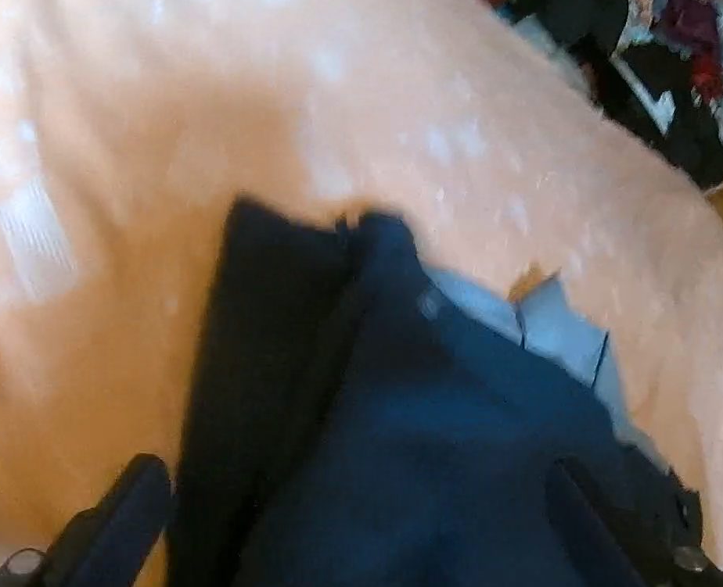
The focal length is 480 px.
Q: depth of the peach bedsheet at column 13, row 118
Report lengths in cm. Leave out the unit.
A: 13.1
Q: depth of the point at column 202, row 223
Report lengths in cm. Leave out the unit.
A: 17.3
Q: depth of the point at column 122, row 105
Report lengths in cm. Leave out the unit.
A: 16.8
Q: depth of the point at column 152, row 364
Report lengths in cm. Leave out the unit.
A: 13.4
Q: depth of the point at column 591, row 26
Report lengths in cm. Leave out the unit.
A: 114.0
Q: depth of the point at column 705, row 26
Report lengths in cm. Leave out the unit.
A: 116.0
Q: Is the point at column 134, row 51 farther from the camera than the point at column 80, row 208? Return a boolean.
A: true
